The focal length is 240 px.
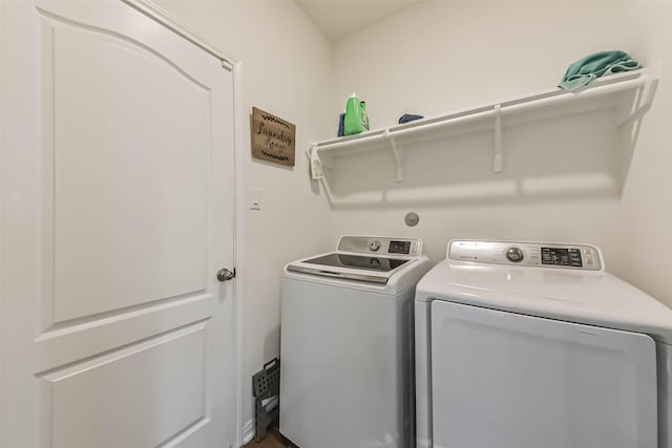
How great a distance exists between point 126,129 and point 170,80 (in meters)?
0.31

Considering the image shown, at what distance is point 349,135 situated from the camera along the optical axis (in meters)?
1.75

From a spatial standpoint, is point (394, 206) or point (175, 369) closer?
point (175, 369)

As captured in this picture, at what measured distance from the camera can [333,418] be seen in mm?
1182

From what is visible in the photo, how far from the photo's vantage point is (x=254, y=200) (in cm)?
144

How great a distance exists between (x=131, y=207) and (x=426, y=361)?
1.28 m

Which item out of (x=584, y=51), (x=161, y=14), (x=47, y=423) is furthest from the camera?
(x=584, y=51)

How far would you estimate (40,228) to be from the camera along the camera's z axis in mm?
750

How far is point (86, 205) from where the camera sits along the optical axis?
84 centimetres

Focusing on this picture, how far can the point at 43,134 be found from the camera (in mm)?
757

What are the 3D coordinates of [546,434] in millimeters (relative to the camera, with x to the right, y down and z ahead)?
(632, 634, 732)

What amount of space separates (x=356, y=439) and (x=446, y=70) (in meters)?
2.22

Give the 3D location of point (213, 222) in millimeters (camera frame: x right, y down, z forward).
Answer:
(-622, -5, 1238)

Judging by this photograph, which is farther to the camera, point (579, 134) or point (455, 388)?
point (579, 134)

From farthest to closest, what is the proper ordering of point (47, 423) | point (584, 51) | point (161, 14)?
point (584, 51)
point (161, 14)
point (47, 423)

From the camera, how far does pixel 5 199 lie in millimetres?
694

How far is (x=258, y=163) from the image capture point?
147cm

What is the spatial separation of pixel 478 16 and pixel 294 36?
4.04ft

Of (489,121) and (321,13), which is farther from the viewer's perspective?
(321,13)

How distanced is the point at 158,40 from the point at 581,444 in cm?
205

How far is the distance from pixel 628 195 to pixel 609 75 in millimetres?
555

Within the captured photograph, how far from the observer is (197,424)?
117 cm

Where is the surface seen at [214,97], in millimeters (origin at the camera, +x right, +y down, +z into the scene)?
(-619, -649, 1244)
